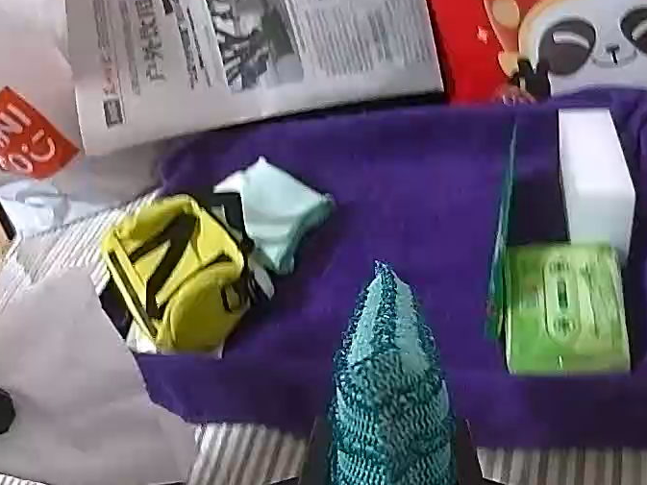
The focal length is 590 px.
* **width of the green packet near (562, 288) (centimetres):** 5
